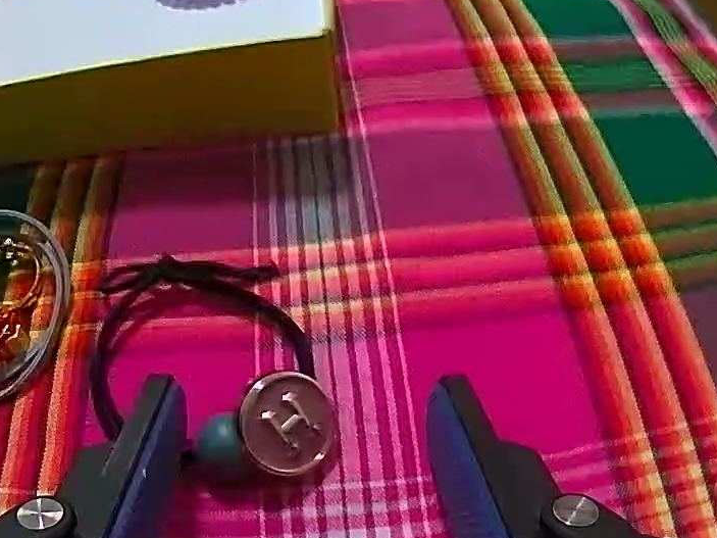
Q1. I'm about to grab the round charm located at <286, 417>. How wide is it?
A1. 1.9 centimeters

